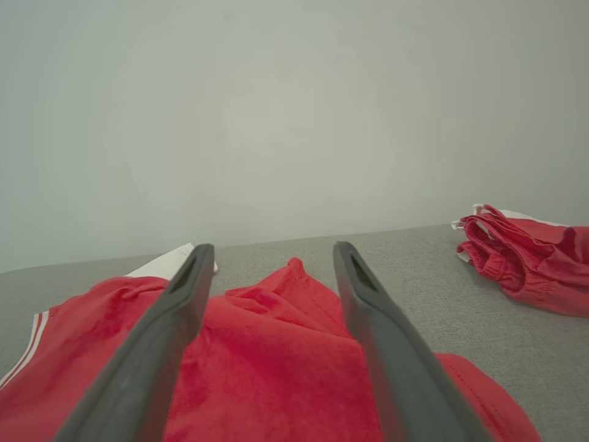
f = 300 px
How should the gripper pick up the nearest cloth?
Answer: Pinch a raised fold, lift gently
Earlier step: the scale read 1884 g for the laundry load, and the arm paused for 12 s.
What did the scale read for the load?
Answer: The scale read 1884 g.
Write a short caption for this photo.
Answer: A gripper reaches over crumpled red fabric on a grey surface.
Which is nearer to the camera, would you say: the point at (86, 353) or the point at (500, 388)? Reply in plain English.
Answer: Between the point at (86, 353) and the point at (500, 388), the lens is nearest to the point at (500, 388).
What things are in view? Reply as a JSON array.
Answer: ["large red cloth", "bunched red cloth", "gripper fingers", "grey surface", "pale wall"]
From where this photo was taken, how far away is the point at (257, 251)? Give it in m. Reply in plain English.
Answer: As far as I can tell, the point at (257, 251) is 0.448 m from the camera.
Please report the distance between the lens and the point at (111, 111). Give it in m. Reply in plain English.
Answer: The camera sees the point at (111, 111) at a depth of 0.568 m.
